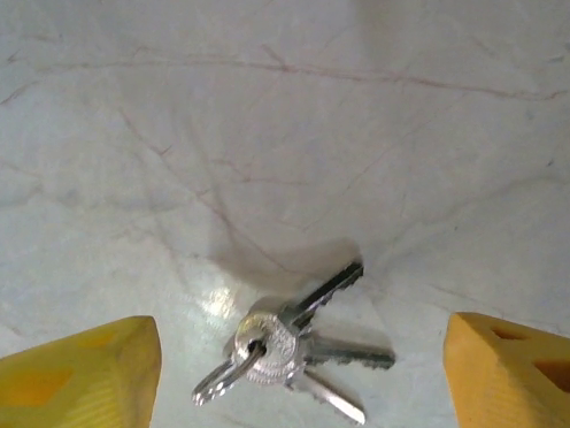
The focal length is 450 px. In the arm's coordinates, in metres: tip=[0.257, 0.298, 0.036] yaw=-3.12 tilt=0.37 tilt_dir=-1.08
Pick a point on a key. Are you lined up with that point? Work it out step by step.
Key: pixel (323, 349)
Spot straight below the gripper: (315, 295)
Error right in the image ~ 0.002 m
Error up in the image ~ -0.015 m
Image right, in the arm's axes = (cos(yaw), sin(yaw)) = (cos(-3.12), sin(-3.12)) = (-1.000, -0.022)
Image up, in the arm's axes = (-sin(yaw), cos(yaw)) = (0.022, -1.000)
Move = error right * image right + error up * image up = 0.002 * (-1.000, -0.022) + (-0.015) * (0.022, -1.000) = (-0.002, 0.015) m
Goal = tip + move = (0.257, 0.298) + (-0.002, 0.015) = (0.255, 0.313) m
Distance to move = sqrt((-0.002)**2 + 0.015**2) = 0.015 m
Lined up (within 0.02 m)? 0.015 < 0.02, so yes
